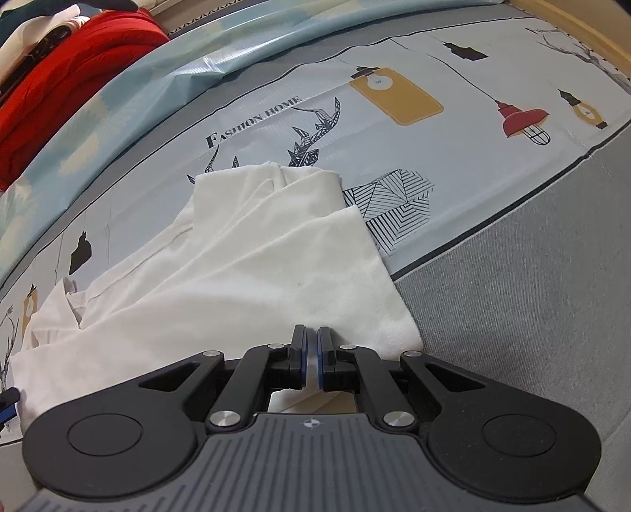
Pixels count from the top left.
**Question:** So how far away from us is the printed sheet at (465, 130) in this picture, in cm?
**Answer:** ~23.8cm.

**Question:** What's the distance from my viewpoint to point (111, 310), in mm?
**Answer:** ~260mm.

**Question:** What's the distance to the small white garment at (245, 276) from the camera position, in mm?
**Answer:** ~182mm.

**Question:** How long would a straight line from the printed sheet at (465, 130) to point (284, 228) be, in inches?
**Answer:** ~7.9in.

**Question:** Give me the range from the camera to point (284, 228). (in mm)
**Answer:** ~211mm.

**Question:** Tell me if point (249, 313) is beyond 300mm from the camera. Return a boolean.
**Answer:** False

